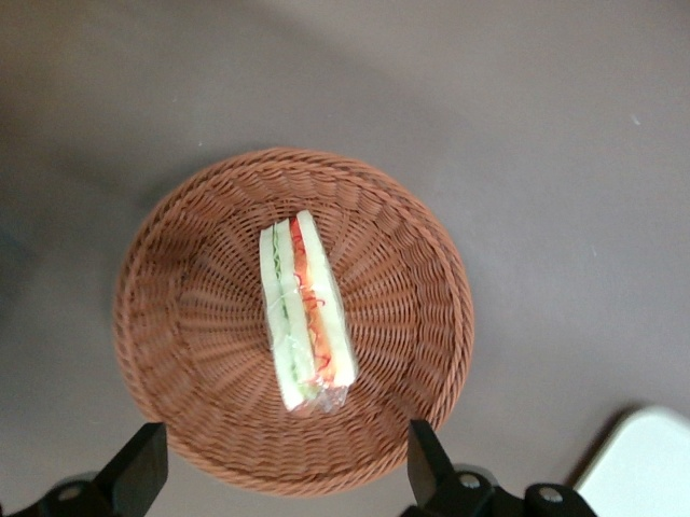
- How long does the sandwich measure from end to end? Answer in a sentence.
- I'd guess 15.0 cm.
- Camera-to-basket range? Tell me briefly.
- 37.8 cm or so.
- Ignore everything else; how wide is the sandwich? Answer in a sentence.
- I'd say 5.4 cm.
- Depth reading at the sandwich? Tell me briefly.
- About 29.1 cm from the camera.
